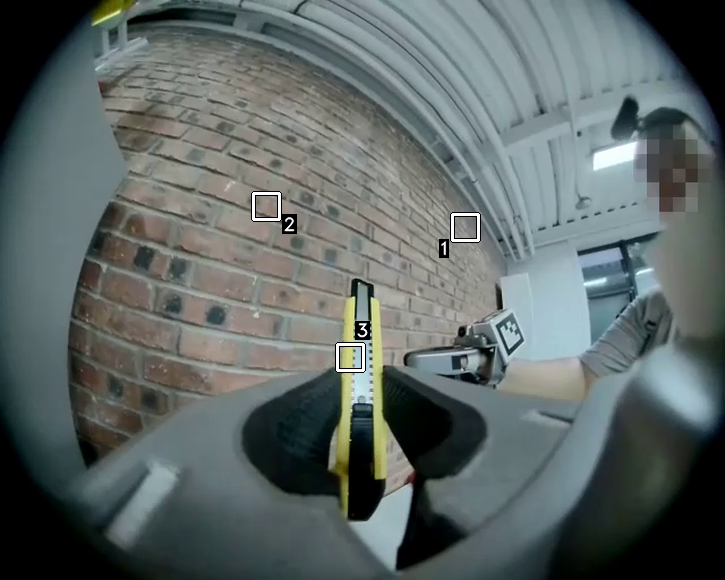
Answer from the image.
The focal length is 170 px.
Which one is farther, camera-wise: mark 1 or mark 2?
mark 1
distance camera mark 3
11.7 centimeters
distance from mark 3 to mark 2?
36.1 centimeters
